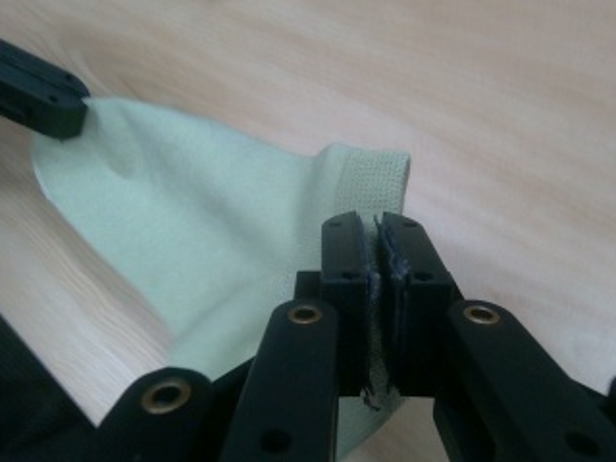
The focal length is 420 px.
[INFO] depth of the point at 407,83: 21.6 centimetres
[INFO] measured distance the point at 534,22 to the cloth near 208,239: 21.1 centimetres
[INFO] estimated depth of the point at 534,22: 22.5 centimetres
[INFO] range the point at 553,307 to the point at 301,85: 16.2 centimetres
[INFO] the point at 476,280 depth (from camera): 16.0 centimetres
